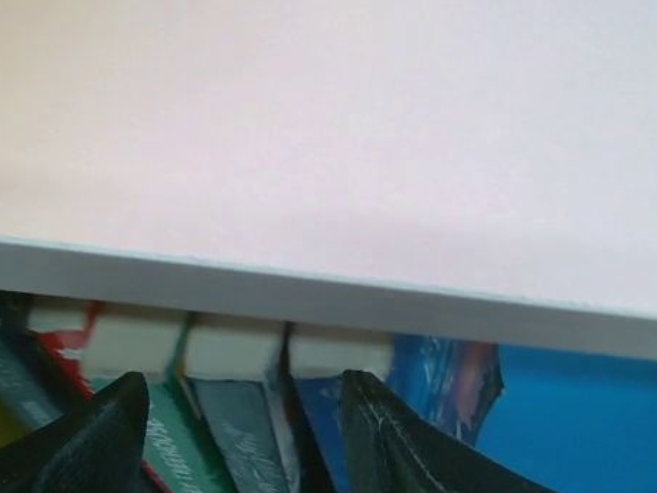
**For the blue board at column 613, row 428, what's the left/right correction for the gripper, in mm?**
right 223 mm

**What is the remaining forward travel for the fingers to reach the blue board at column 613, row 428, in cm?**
10.9 cm

